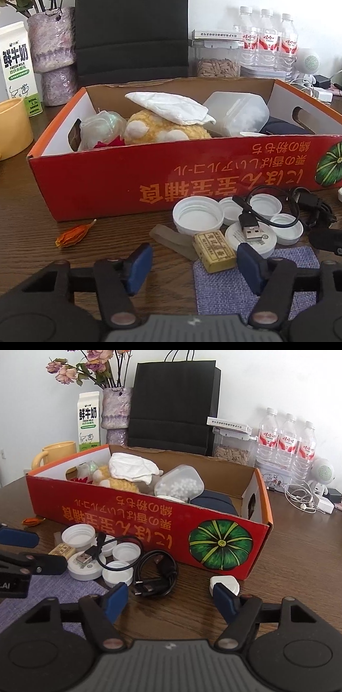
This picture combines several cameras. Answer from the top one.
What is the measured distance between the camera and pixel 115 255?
0.176 metres

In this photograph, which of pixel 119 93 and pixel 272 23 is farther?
pixel 272 23

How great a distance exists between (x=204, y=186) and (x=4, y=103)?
1.285ft

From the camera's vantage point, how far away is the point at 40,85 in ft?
1.737

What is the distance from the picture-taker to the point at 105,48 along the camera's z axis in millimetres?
478

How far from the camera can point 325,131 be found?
0.262m

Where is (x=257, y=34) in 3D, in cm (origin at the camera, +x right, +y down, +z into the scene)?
(21.8, -36.6, 53.7)

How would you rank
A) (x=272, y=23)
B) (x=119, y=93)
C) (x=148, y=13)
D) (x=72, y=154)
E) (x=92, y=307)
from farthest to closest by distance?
(x=272, y=23), (x=148, y=13), (x=119, y=93), (x=72, y=154), (x=92, y=307)

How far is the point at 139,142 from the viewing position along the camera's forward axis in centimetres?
25.2

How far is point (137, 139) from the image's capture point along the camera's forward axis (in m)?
0.252

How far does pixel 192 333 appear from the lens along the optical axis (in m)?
0.050

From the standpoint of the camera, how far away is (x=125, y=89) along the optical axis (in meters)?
0.363

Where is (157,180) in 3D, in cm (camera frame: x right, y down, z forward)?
(-1.1, 0.7, 19.1)

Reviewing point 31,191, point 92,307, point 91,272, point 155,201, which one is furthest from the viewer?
point 31,191

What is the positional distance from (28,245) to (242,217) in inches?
7.44

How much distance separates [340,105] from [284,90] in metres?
0.321

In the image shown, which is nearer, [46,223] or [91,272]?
[91,272]

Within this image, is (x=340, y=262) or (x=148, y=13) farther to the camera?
(x=148, y=13)

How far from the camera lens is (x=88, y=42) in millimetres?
467

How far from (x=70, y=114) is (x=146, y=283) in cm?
21.5

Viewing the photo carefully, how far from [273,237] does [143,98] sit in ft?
0.667

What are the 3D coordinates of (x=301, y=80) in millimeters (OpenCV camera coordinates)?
(374, -275, 603)

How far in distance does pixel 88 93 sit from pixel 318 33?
686 mm
